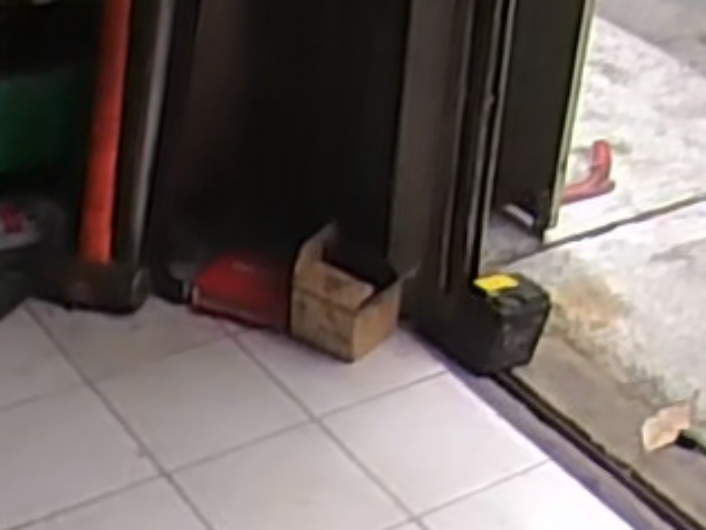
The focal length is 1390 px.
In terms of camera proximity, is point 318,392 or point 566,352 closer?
point 318,392

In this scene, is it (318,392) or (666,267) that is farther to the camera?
(666,267)

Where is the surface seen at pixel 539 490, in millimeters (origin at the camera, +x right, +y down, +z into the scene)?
(217, 263, 1611)

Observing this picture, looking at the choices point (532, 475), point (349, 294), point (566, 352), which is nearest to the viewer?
point (532, 475)

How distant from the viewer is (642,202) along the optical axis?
2.47 m

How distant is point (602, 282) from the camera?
2195 mm

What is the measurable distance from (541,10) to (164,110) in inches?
23.60

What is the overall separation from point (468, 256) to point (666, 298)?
0.47m

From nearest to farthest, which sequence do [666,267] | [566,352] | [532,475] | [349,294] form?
[532,475] → [349,294] → [566,352] → [666,267]

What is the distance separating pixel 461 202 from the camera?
182.6cm

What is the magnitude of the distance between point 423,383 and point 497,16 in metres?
0.48

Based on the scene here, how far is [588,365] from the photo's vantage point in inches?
77.31

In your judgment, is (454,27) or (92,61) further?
(92,61)

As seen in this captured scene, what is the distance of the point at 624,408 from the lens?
188.5cm

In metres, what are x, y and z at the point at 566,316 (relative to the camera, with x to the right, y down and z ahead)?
(0.321, 0.077, 2.085)

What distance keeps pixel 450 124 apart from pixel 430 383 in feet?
1.10

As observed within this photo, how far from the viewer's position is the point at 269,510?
1.56m

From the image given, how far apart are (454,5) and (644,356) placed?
24.28 inches

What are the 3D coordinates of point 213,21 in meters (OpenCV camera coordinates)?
(-0.189, -0.329, 1.883)

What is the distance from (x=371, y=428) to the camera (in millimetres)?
1708

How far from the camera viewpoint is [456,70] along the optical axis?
172.5cm

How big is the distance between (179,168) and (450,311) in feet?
1.42

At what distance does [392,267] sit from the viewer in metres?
1.85
